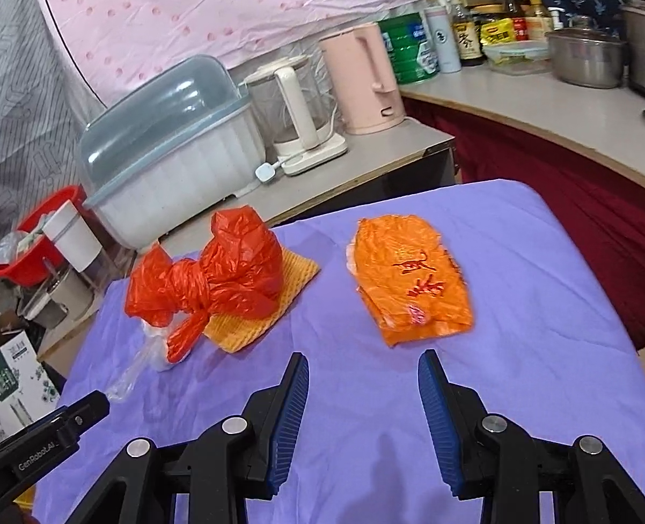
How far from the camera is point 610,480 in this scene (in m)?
0.040

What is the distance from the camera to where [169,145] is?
537 mm

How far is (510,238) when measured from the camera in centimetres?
29.0

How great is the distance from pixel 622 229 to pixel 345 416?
476mm

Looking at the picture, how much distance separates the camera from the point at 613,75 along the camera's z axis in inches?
15.45

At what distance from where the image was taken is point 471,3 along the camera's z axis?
0.698 meters

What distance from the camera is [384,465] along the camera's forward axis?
18.5 cm

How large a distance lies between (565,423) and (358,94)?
26.70 inches

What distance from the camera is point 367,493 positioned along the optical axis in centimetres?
17.4

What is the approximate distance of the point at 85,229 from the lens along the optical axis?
526mm

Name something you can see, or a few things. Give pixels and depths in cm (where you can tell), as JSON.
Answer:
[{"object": "flat orange bag", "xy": [409, 279], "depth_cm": 26.2}, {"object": "knotted red plastic bag", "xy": [221, 272], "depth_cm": 28.1}, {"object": "pink kettle", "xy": [367, 75], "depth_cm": 60.8}, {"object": "curved counter", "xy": [630, 145], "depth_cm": 27.1}, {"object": "crushed clear plastic bottle", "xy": [138, 366]}]

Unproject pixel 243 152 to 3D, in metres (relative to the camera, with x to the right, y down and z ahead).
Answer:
(-0.157, -0.213, 0.612)

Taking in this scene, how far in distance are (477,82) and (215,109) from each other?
556mm

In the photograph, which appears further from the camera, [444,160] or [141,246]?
[141,246]

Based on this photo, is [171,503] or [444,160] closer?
[171,503]

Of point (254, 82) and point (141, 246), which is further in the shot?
point (141, 246)

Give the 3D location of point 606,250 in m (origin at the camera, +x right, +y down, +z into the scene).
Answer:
(0.470, -0.027, 0.406)

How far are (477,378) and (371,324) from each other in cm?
10.2
